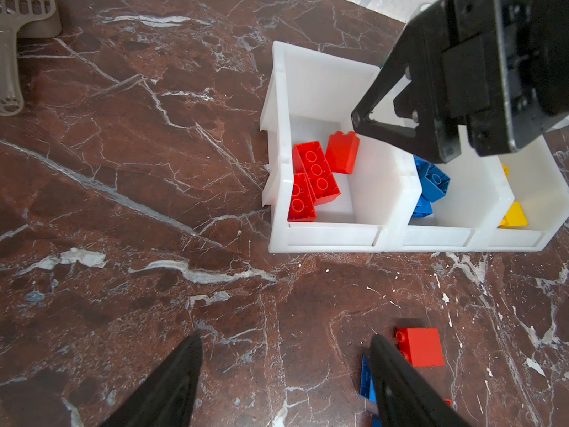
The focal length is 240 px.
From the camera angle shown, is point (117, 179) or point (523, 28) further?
point (117, 179)

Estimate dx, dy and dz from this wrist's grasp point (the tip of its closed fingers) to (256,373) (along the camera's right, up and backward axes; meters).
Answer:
(-0.023, -0.075, -0.108)

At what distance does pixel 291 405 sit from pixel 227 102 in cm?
29.7

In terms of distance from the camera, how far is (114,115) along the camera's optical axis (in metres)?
0.243

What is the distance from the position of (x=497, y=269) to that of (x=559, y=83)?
0.306m

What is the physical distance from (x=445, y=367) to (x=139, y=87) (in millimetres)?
430

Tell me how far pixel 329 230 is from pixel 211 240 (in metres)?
0.111

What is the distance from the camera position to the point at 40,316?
0.176m

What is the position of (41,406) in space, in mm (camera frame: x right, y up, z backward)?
(-163, -121, -162)

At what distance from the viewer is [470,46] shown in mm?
101

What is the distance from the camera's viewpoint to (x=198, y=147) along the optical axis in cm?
25.7

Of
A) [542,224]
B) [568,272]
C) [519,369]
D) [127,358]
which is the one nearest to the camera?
[127,358]

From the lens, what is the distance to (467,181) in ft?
0.907

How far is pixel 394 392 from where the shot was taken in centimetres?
7.4

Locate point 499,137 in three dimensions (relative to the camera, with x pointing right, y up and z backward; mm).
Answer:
(93, 31, -103)

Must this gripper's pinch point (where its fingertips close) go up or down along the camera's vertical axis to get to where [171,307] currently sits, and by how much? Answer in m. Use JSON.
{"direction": "down", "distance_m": 0.023}

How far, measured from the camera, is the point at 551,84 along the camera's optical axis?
100 mm

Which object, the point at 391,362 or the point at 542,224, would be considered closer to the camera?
the point at 391,362

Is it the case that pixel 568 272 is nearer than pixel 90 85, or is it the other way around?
pixel 90 85

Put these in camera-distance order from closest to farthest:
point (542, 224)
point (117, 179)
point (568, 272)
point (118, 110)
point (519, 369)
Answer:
1. point (117, 179)
2. point (118, 110)
3. point (519, 369)
4. point (542, 224)
5. point (568, 272)

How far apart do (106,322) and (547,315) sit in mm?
506

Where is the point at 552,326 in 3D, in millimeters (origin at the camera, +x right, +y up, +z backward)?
(349, -138, -314)

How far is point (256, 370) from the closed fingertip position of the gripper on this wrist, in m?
0.134

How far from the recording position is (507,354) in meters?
0.279

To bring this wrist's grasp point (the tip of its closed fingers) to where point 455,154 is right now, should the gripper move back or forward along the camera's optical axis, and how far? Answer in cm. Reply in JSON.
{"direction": "forward", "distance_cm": 3.7}

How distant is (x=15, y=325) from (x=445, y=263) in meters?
0.412

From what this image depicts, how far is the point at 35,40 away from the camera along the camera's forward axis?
0.246 m
